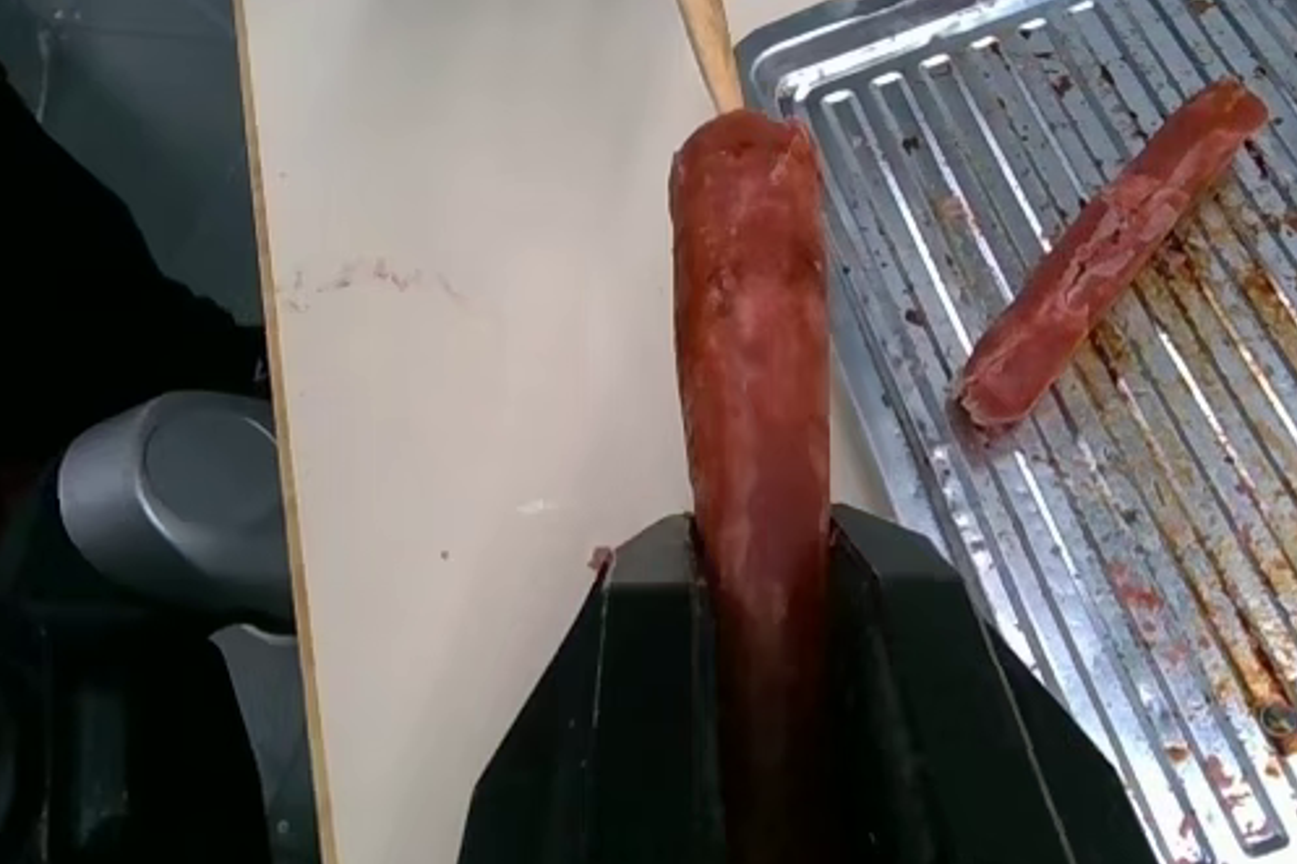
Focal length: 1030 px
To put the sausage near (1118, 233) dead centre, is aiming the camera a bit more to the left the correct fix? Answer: no
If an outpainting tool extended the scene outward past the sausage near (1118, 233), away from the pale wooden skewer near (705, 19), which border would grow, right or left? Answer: right
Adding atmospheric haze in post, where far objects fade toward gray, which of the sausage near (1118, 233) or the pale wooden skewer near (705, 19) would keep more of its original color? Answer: the pale wooden skewer
